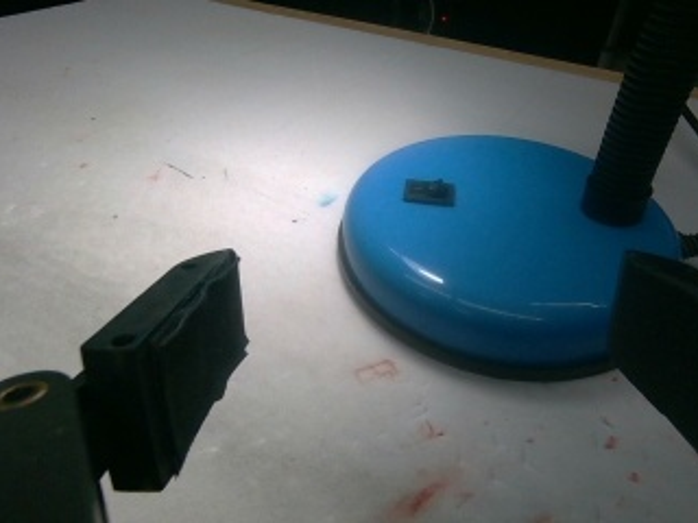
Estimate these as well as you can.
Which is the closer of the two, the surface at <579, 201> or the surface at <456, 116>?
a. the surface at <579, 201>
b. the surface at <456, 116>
a
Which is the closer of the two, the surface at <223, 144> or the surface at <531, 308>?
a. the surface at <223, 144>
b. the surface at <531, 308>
b
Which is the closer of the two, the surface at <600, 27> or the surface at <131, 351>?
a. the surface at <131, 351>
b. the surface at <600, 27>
a
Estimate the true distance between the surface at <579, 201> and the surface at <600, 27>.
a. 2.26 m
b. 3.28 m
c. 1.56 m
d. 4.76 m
c
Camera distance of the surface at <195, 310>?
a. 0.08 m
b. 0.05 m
a
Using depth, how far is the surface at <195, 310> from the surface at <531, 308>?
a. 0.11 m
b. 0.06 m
a
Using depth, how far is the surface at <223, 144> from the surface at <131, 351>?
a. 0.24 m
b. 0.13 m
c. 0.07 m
a
